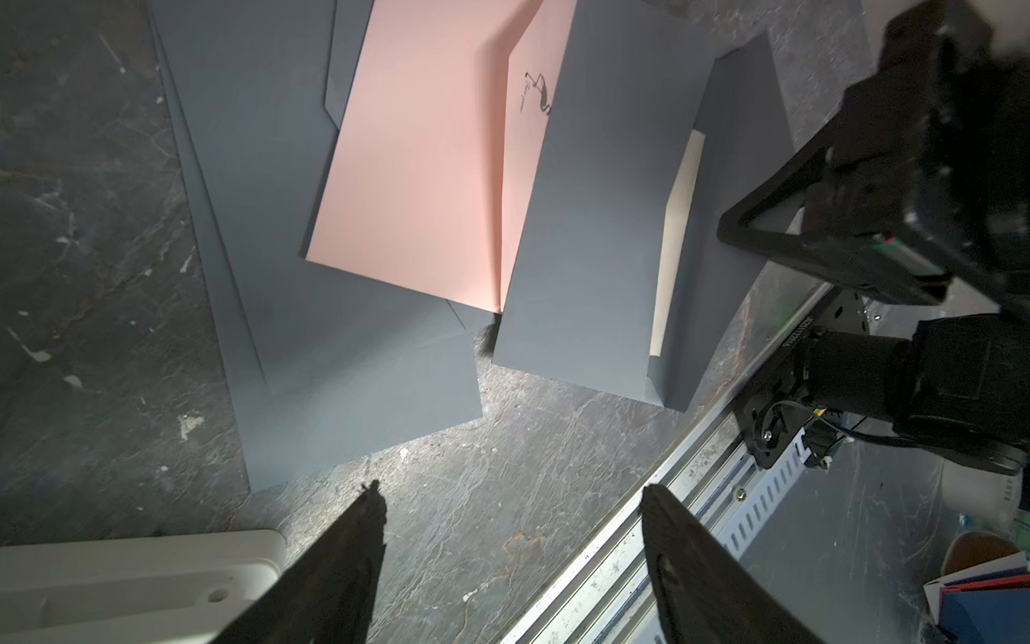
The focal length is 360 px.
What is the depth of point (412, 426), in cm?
18.9
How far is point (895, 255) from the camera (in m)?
0.116
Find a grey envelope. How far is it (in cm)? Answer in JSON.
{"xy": [602, 222], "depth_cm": 22.5}
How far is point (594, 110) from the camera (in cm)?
22.1
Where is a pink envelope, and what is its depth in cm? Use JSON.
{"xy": [413, 168], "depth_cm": 17.9}
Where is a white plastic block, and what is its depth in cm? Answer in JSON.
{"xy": [139, 574], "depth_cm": 12.8}
